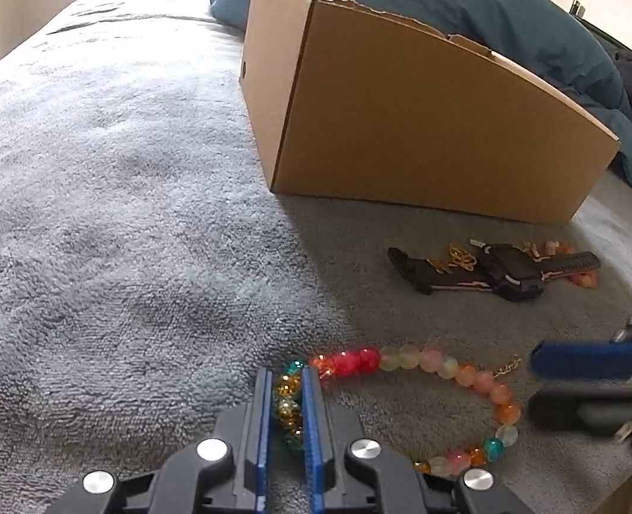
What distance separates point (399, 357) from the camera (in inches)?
5.73

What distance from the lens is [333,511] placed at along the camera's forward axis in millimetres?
61

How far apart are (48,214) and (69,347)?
8.7 cm

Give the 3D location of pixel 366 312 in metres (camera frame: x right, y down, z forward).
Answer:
(0.023, 0.025, 0.163)

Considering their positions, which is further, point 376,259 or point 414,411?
point 376,259

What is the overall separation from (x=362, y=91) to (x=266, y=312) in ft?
0.406

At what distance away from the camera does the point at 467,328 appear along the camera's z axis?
0.570 feet

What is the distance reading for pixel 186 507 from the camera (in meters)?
0.054

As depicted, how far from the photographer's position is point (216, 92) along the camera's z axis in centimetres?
31.3

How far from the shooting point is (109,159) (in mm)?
197

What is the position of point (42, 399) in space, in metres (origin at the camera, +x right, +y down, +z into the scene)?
(-0.094, 0.047, 0.092)

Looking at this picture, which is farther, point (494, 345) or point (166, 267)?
point (494, 345)

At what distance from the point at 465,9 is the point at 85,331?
0.722 metres

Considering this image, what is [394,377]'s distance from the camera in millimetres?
142

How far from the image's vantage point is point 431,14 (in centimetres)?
52.1

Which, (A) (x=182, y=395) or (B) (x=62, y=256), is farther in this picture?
(B) (x=62, y=256)

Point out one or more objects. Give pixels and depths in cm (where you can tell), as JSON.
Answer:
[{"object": "bed", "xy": [42, 249], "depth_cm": 13.7}, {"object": "bead necklace", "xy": [428, 362]}]

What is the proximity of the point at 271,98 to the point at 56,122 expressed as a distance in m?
0.175
